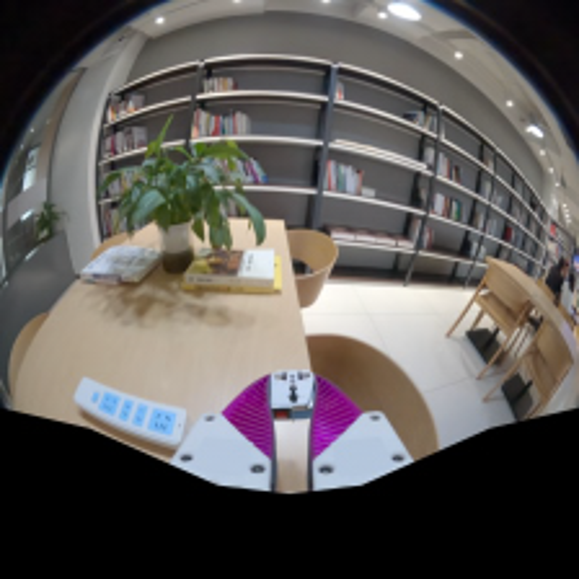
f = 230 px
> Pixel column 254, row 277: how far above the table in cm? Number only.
4.0
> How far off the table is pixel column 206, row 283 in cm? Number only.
2.3
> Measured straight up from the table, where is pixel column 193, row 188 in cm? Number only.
23.6
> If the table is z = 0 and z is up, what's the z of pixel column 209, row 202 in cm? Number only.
21.0
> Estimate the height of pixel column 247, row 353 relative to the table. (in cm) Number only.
0.0
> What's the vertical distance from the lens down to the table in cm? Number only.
28.5
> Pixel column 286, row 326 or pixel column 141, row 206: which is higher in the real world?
pixel column 141, row 206
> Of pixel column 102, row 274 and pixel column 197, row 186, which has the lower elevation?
pixel column 102, row 274
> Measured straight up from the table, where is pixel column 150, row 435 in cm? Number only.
3.0
